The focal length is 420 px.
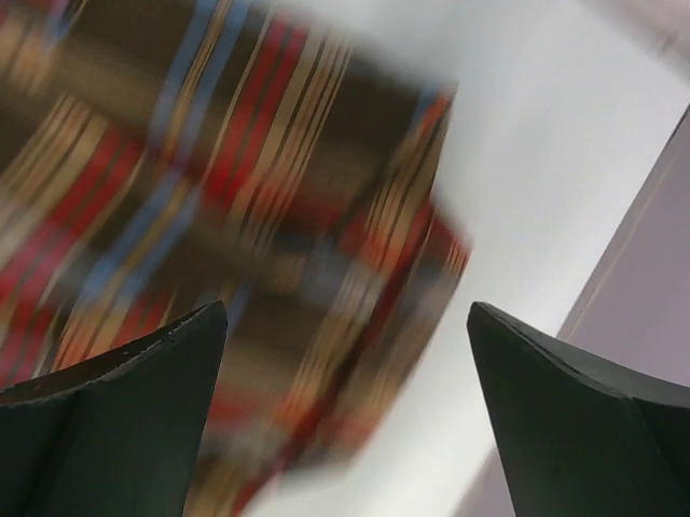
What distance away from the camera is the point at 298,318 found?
253mm

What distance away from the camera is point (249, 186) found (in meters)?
0.234

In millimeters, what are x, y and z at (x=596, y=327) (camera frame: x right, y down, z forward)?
(170, 50, 281)

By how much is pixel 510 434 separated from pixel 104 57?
9.42 inches

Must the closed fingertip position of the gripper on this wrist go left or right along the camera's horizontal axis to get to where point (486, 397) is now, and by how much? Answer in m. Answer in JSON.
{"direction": "right", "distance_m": 0.046}

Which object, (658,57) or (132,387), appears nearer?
(132,387)

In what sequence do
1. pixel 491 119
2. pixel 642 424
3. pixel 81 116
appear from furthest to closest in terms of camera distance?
pixel 491 119
pixel 81 116
pixel 642 424

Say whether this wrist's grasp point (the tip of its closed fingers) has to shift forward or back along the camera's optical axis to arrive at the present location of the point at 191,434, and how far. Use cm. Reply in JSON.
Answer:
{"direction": "back", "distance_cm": 3.3}

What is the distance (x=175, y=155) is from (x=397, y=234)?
132mm

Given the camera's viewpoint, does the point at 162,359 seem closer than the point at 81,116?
Yes

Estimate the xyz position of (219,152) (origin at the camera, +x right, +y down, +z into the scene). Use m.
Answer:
(-0.069, -0.055, 0.227)

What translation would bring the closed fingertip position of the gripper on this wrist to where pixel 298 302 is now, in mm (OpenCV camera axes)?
(-28, 11, 102)

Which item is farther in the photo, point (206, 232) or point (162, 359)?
point (206, 232)

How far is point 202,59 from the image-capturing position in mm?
217

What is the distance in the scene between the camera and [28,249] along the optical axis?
8.25 inches

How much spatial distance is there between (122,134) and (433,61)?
179mm

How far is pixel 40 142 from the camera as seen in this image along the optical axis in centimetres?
20.5

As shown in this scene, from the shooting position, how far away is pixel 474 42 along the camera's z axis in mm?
254

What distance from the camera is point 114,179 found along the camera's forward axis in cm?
21.5

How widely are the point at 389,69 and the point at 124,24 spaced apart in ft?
0.459

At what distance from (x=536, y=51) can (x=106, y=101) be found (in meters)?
0.251

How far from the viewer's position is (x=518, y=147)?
27.3cm

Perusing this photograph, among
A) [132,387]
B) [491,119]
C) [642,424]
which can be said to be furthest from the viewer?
[491,119]

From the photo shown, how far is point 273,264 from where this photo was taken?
244 mm

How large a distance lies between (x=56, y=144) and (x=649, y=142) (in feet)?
1.190

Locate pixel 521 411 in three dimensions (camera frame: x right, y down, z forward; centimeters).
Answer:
(4.4, 3.9, 10.3)

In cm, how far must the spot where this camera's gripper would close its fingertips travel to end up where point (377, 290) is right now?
11.2
